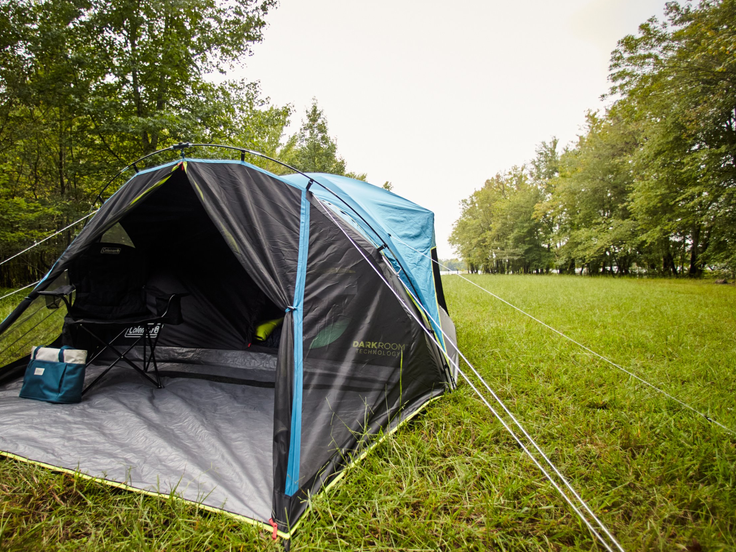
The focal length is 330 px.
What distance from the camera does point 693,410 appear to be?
241cm

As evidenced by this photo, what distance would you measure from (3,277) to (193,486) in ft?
43.0

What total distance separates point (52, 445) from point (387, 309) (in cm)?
217

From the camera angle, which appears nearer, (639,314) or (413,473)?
(413,473)

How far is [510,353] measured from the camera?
3.50 m

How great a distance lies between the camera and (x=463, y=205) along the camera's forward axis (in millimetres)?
34664

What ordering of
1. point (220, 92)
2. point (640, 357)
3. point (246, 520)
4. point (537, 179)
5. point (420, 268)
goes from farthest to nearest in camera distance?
point (537, 179), point (220, 92), point (640, 357), point (420, 268), point (246, 520)

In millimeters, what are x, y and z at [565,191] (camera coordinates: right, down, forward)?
(10381, -4593, 20168)

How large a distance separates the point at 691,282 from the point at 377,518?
15.6m

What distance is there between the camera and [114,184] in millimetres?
6861

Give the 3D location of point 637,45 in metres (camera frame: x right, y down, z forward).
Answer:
(6.32, -5.58, 9.35)

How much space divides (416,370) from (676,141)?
47.6ft

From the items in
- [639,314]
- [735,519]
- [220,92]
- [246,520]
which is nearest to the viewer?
[246,520]

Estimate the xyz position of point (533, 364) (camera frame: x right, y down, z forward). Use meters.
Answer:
(1.41, 0.81, 3.21)

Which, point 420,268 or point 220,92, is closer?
point 420,268

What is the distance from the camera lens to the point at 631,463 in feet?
6.23

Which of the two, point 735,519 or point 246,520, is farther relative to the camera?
point 735,519

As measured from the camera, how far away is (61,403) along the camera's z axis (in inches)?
78.1

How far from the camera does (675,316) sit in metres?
5.45

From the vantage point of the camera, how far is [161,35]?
6.59 meters

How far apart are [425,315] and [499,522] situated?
3.77 ft

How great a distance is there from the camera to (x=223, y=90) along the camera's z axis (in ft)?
25.5

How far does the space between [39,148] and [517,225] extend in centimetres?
2874
